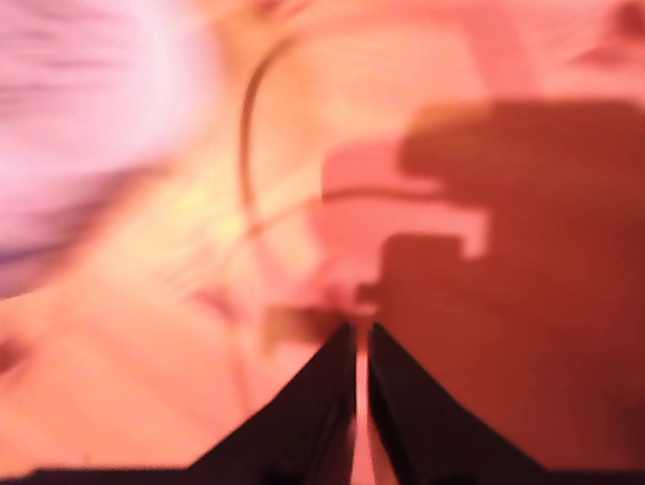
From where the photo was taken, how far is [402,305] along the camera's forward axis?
230mm

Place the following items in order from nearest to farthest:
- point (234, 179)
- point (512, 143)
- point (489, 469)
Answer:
point (489, 469) → point (512, 143) → point (234, 179)

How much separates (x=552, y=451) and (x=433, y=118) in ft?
0.391

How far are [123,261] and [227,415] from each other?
88mm

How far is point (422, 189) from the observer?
0.749 feet

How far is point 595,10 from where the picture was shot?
204 millimetres

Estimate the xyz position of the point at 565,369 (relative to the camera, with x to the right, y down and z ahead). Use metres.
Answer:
(0.078, 0.041, 0.202)

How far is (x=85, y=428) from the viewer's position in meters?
0.299

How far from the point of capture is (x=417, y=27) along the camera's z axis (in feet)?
0.766

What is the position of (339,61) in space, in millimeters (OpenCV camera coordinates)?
(7, -72, 248)

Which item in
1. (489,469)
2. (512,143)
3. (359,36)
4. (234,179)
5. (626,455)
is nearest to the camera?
(489,469)

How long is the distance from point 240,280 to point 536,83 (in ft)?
0.456

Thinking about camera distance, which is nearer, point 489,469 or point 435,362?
point 489,469

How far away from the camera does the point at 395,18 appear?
238 millimetres

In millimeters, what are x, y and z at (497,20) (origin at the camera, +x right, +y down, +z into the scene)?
(63, -80, 219)

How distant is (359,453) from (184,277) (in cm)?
10.6

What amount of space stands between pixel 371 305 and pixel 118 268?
12.9 cm

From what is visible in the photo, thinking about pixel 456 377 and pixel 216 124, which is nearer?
pixel 456 377

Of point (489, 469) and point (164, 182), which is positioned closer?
point (489, 469)

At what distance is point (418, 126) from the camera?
9.08 inches

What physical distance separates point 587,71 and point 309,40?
0.110 meters

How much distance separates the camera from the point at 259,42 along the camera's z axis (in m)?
0.267

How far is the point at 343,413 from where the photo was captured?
105 mm
